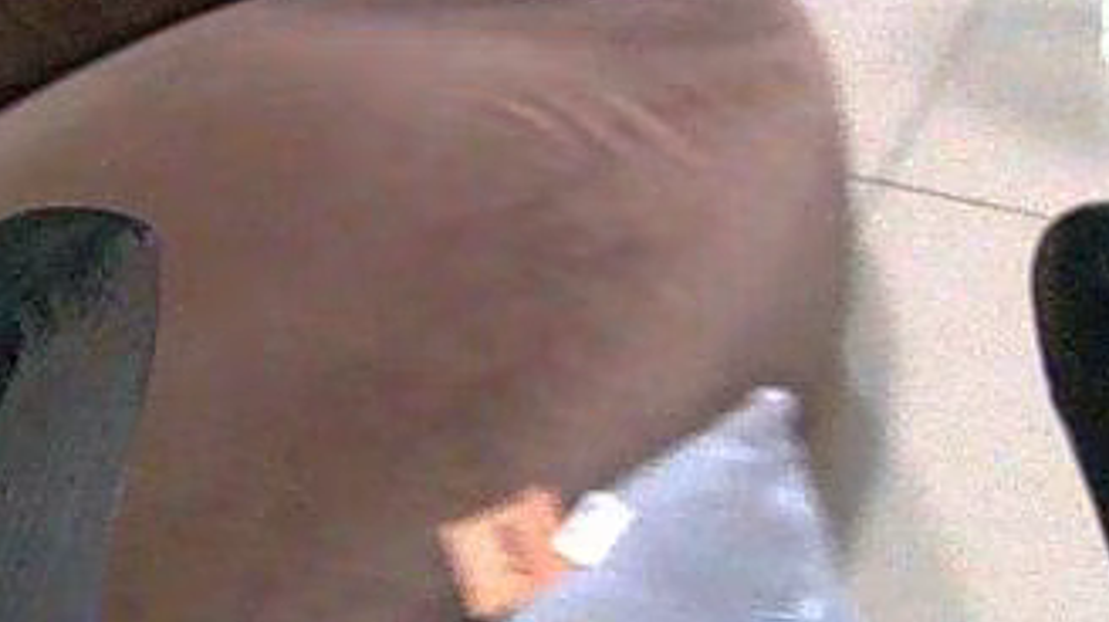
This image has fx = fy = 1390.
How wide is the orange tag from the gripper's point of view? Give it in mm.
44
